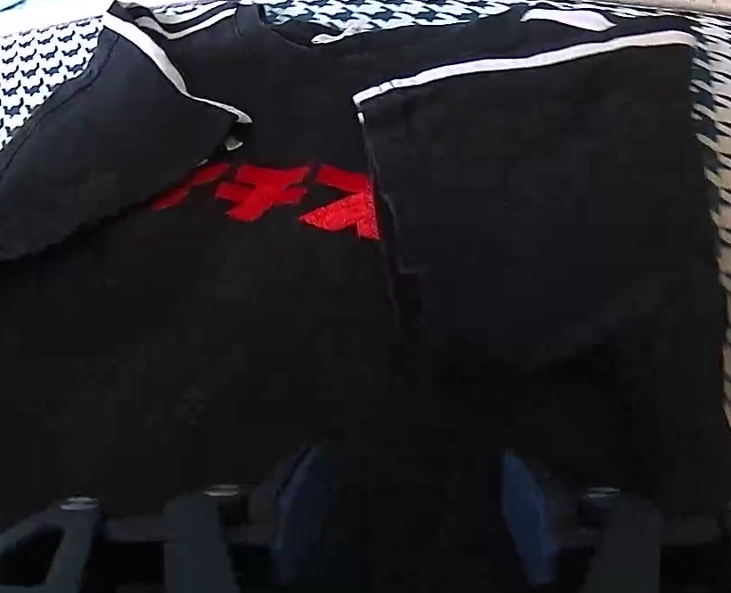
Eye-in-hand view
<question>Give a pixel on the black T-shirt, and its distance along the optical axis in inches.</question>
<answer>column 261, row 312, 9.0 inches</answer>
<question>What's the distance from my viewpoint to pixel column 325, row 582, in inches? Reply in plain English.</question>
<answer>Close to 6.4 inches.</answer>
